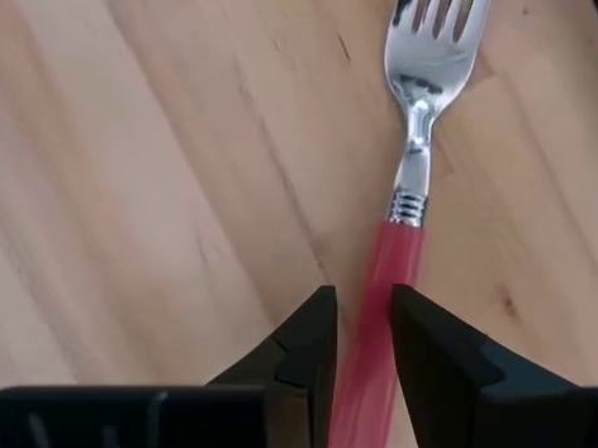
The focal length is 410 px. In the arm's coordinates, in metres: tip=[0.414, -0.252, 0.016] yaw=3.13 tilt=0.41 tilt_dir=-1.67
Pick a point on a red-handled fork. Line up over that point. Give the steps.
Red-handled fork: pixel (411, 190)
Spot straight below the gripper: (366, 298)
Error right in the picture ≈ 0.012 m
Error up in the picture ≈ 0.029 m
Picture right, in the arm's axes = (cos(yaw), sin(yaw)) = (cos(3.13), sin(3.13)) = (-1.000, 0.012)
Picture up, in the arm's axes = (-sin(yaw), cos(yaw)) = (-0.012, -1.000)
Move = error right × picture right + error up × picture up = 0.012 × (-1.000, 0.012) + 0.029 × (-0.012, -1.000) = (-0.012, -0.029) m
Goal = tip + move = (0.414, -0.252) + (-0.012, -0.029) = (0.402, -0.281) m
Length of the move = √((-0.012)² + (-0.029)²) = 0.031 m
Lined up before moving (within 0.02 m)? 0.031 ≥ 0.02, so no
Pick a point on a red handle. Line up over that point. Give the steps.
Red handle: pixel (385, 258)
Spot straight below the gripper: (366, 298)
Error right in the picture ≈ 0.005 m
Error up in the picture ≈ 0.011 m
Picture right, in the arm's axes = (cos(yaw), sin(yaw)) = (cos(3.13), sin(3.13)) = (-1.000, 0.012)
Picture up, in the arm's axes = (-sin(yaw), cos(yaw)) = (-0.012, -1.000)
Move = error right × picture right + error up × picture up = 0.005 × (-1.000, 0.012) + 0.011 × (-0.012, -1.000) = (-0.005, -0.011) m
Goal = tip + move = (0.414, -0.252) + (-0.005, -0.011) = (0.409, -0.263) m
Length of the move = √((-0.005)² + (-0.011)²) = 0.012 m
Lined up before moving (within 0.02 m)? 0.012 < 0.02, so yes
